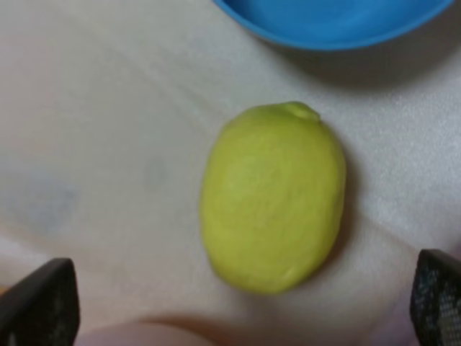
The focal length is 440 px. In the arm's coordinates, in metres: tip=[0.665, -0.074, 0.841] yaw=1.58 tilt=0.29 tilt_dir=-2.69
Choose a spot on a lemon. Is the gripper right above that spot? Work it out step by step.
Lemon: at (272, 196)
Where the gripper would land: (248, 242)
Gap right in the picture ≈ 0.008 m
Gap up in the picture ≈ 0.018 m
Picture right, in the arm's axes = (cos(yaw), sin(yaw)) = (cos(1.58), sin(1.58)) = (-0.009, 1.000)
Picture up, in the arm's axes = (-sin(yaw), cos(yaw)) = (-1.000, -0.009)
Move = gap right × picture right + gap up × picture up = 0.008 × (-0.009, 1.000) + 0.018 × (-1.000, -0.009) = (-0.018, 0.008) m
Target = tip + move = (0.665, -0.074) + (-0.018, 0.008) = (0.647, -0.066) m
Distance to move = √((-0.018)² + 0.008²) = 0.01970 m
Lined up (within 0.02 m)? 0.01970 < 0.02, so yes
